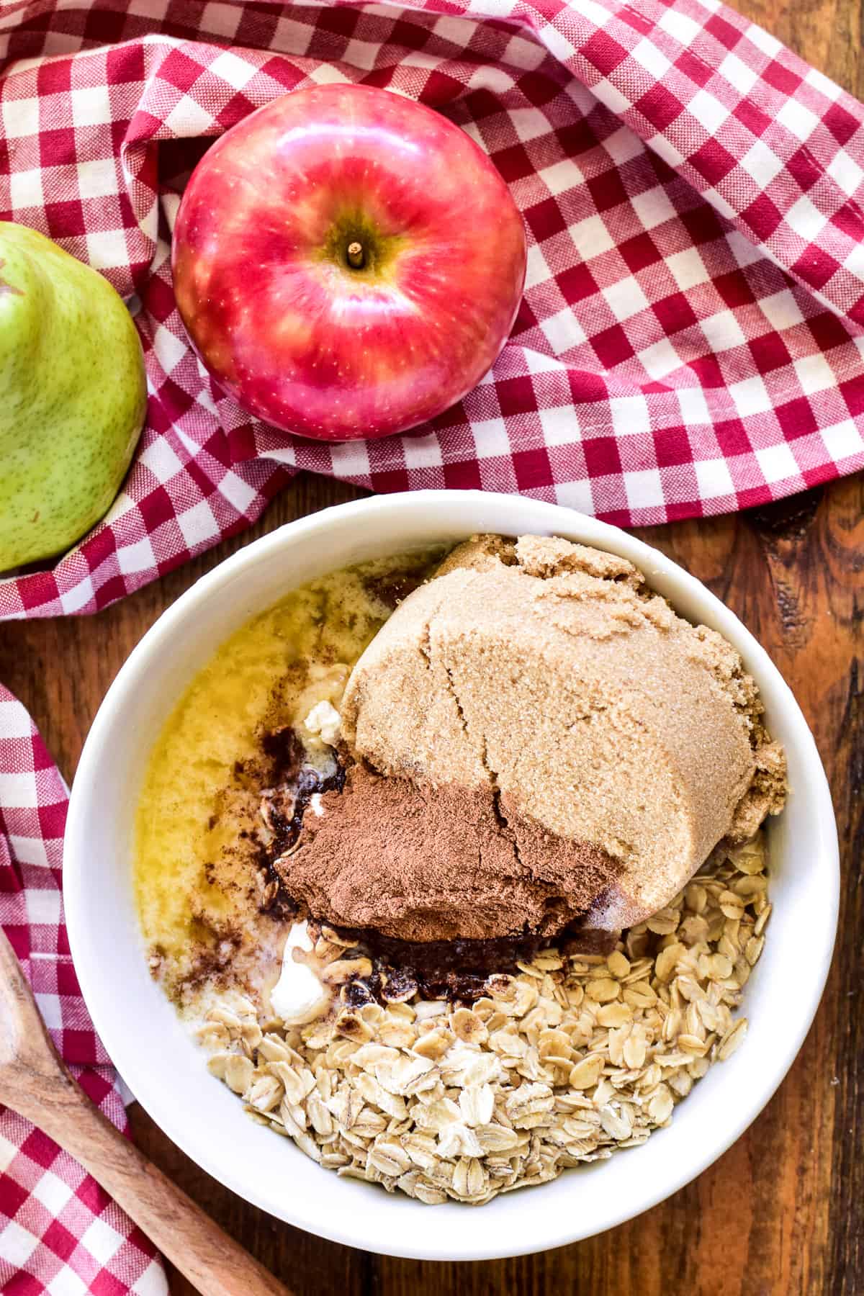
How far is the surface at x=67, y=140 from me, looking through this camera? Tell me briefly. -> Along the camera's viewing axis, the surface at x=67, y=140 is 449 mm out.
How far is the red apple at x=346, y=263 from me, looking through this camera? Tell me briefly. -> Along the camera's viewing axis, the red apple at x=346, y=263 is 418 mm out.
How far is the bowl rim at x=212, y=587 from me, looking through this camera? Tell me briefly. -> Along the camera's viewing axis, the bowl rim at x=212, y=587 is 420 mm out.
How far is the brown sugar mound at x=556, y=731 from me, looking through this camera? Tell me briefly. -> Along the camera's viewing axis, the brown sugar mound at x=556, y=731 is 406 mm out.
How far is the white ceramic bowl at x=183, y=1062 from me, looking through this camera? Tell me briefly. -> Along the camera's viewing axis, the white ceramic bowl at x=183, y=1062 is 432 mm out.
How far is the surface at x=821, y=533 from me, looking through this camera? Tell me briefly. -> Along the camera's viewing axis, the surface at x=821, y=533 is 457 mm out.
